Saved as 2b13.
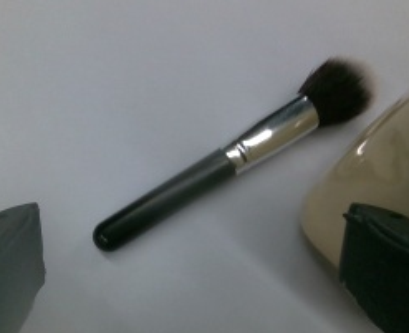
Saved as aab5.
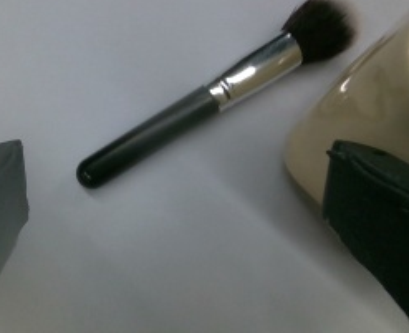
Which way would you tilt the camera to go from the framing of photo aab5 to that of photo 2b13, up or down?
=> Up
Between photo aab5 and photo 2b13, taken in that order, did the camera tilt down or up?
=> Up
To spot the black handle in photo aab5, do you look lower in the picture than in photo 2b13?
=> No
